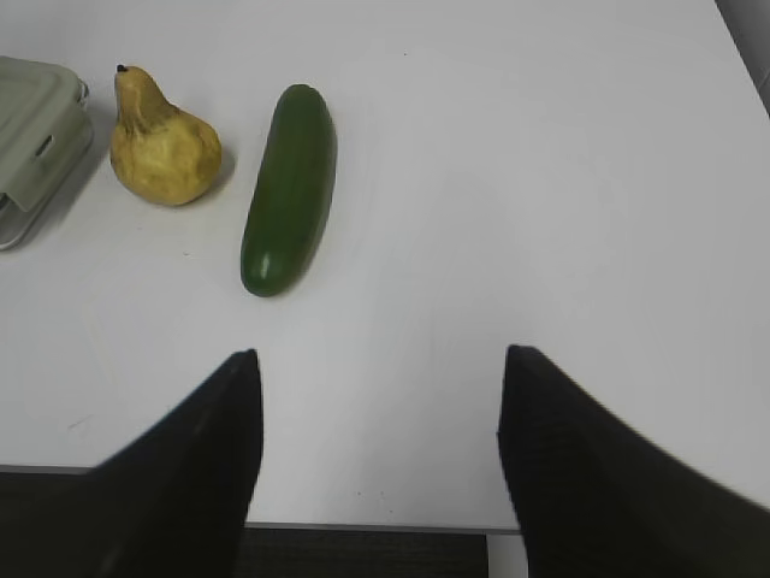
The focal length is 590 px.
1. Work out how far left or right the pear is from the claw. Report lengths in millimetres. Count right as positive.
-135
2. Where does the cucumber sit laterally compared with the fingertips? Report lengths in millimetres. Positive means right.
-52
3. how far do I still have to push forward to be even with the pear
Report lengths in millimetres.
283
